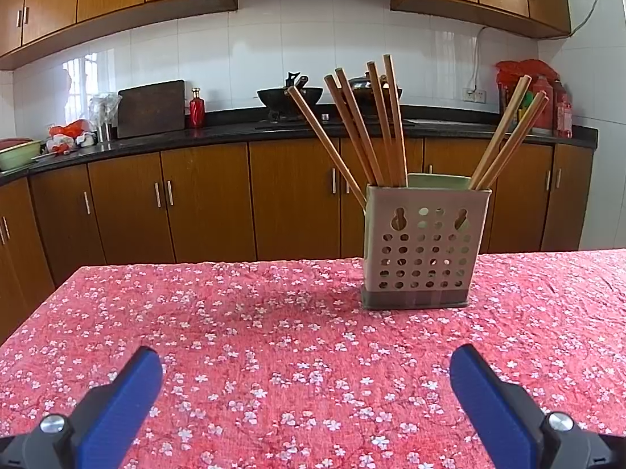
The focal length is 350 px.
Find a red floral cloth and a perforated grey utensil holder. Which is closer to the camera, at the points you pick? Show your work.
Red floral cloth: at (307, 460), depth ≈ 21.7 cm
Perforated grey utensil holder: at (423, 229), depth ≈ 35.4 cm
Depths: 21.7 < 35.4
Closer to the camera: red floral cloth
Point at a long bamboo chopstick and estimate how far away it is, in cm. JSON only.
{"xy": [540, 99], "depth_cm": 25.9}
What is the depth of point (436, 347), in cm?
32.5
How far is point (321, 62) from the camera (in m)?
1.786
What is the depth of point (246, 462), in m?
0.214
